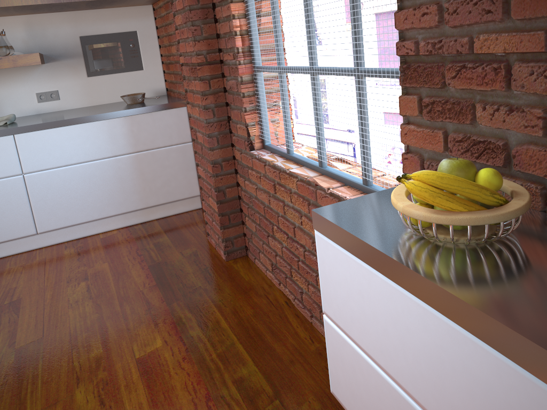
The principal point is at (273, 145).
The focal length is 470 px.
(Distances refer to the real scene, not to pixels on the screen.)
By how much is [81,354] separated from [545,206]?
6.40 ft

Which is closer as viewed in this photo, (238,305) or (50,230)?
(238,305)

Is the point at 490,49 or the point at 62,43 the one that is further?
the point at 62,43

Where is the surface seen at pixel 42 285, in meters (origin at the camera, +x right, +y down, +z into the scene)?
(-1.34, 0.81, 2.73)

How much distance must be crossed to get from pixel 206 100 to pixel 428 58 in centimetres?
162

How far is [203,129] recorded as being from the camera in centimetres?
265

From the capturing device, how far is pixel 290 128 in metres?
2.03

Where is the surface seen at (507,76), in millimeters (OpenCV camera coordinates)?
(459, -136, 922)

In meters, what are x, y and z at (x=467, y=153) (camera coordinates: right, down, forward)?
(0.43, 0.02, 1.05)

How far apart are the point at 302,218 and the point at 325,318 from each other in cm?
88

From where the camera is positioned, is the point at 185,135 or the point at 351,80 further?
the point at 351,80

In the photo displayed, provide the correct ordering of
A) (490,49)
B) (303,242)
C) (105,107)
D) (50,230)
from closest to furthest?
1. (490,49)
2. (303,242)
3. (50,230)
4. (105,107)

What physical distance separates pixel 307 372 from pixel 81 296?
55.4 inches

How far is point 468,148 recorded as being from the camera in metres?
1.04

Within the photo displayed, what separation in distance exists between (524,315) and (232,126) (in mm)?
2103

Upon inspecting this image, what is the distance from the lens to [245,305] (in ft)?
7.51

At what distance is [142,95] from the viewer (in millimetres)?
3678

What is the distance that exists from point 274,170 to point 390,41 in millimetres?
4326

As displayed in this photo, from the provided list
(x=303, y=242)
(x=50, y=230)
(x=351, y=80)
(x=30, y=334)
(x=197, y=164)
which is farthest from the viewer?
(x=351, y=80)

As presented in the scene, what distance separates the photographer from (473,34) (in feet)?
3.23

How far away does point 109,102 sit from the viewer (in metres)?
3.98

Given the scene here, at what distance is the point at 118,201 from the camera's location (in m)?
3.44

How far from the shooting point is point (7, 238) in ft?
10.4
